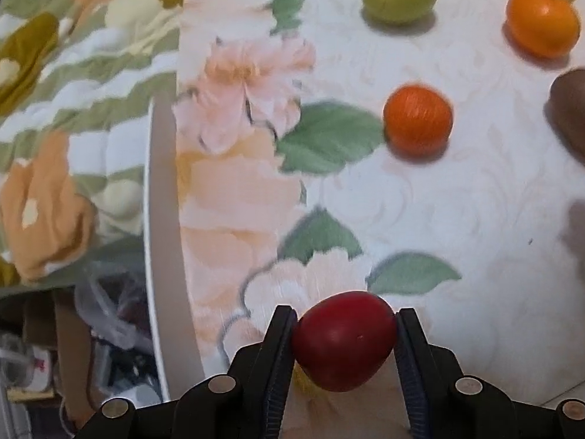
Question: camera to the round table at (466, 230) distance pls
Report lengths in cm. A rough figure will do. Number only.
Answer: 17

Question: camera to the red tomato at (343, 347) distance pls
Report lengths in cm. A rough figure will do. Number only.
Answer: 10

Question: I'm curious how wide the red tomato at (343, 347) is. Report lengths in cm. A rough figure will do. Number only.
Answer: 3

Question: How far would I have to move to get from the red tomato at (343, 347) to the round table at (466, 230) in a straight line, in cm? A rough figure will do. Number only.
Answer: 10

